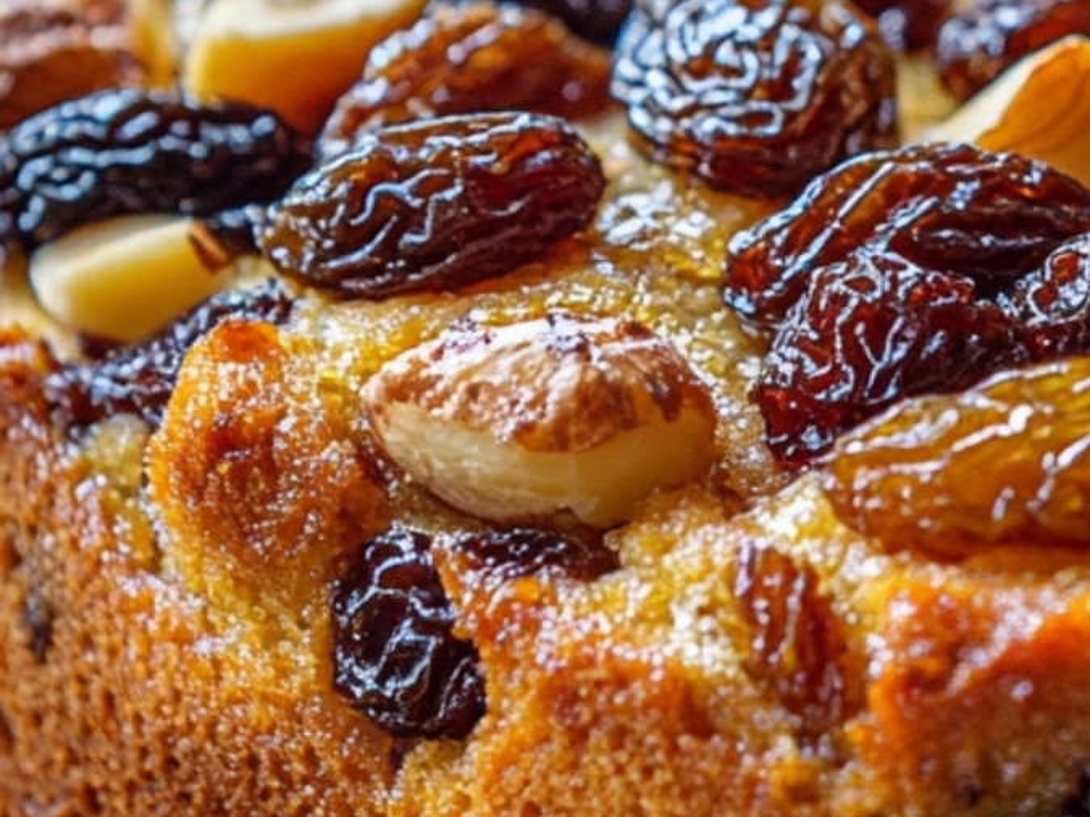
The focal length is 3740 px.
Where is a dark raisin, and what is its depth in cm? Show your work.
Position in the image: (911, 220)
Edges: (729, 255), (1089, 194)
Span in the image = √((1089 - 729)² + (255 - 194)²) = 365 px
Actual span ≈ 1.6 cm
Distance = focal length · actual span / span in the image = 3740 · 1.6 / 365 = 16.4 cm
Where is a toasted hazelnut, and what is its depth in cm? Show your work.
Position in the image: (545, 417)
Edges: (367, 409), (711, 423)
Span in the image = √((711 - 367)² + (423 - 409)²) = 344 px
Actual span ≈ 1.4 cm
Distance = focal length · actual span / span in the image = 3740 · 1.4 / 344 = 15.2 cm
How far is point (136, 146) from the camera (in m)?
0.17
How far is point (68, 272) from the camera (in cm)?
16.9
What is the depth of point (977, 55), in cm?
17.8
